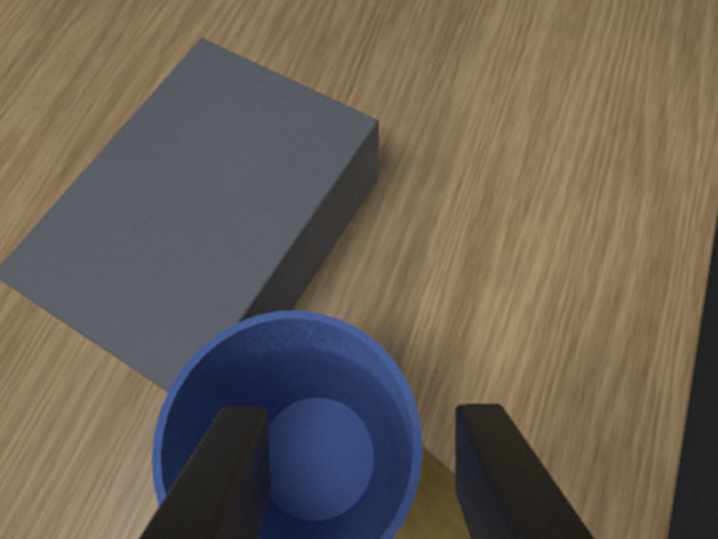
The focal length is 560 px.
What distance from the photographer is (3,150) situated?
0.355 meters

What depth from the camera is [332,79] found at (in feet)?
1.207

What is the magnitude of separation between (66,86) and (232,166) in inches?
7.20

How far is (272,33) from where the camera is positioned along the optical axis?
38.4cm

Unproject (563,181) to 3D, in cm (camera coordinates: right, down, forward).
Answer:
(12.2, -5.2, 33.5)

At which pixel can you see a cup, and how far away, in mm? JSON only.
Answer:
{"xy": [315, 441], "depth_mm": 281}

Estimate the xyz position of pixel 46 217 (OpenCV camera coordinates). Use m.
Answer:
(-0.152, -0.025, 0.268)

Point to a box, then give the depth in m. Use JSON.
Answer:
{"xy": [198, 213], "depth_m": 0.266}

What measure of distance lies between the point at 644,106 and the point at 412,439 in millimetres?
282

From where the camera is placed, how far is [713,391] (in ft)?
2.961

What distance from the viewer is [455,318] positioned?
306 millimetres

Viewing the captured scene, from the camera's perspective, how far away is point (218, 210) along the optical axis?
10.48 inches

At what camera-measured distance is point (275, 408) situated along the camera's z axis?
279 millimetres

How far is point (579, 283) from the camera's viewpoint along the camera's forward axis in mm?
312

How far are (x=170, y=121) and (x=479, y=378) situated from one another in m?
0.209
